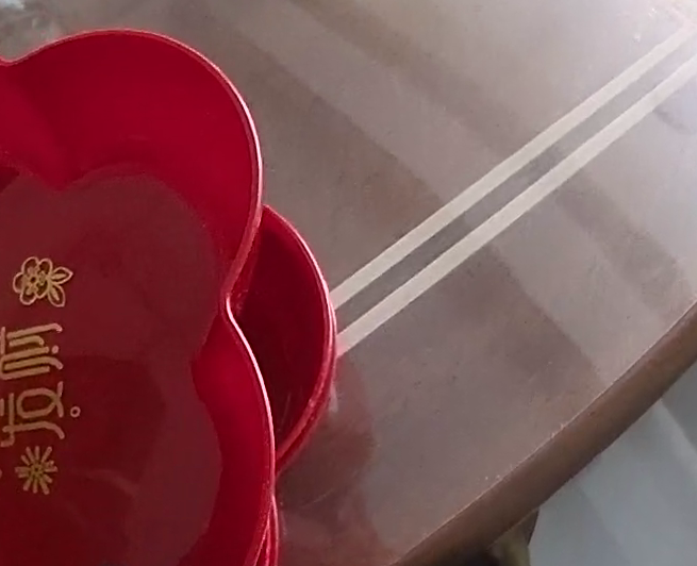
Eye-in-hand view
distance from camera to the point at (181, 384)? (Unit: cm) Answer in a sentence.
The depth is 14.4 cm.
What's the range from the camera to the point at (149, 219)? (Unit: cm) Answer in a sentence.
I'd say 16.1 cm.
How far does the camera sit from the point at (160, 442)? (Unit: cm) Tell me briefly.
Approximately 14.1 cm.
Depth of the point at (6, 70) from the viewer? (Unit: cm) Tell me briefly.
Close to 15.6 cm.
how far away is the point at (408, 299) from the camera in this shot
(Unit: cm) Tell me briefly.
20.9 cm or so.
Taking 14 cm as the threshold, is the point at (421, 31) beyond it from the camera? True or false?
True.
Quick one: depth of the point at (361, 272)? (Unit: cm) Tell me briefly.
Around 21.6 cm.
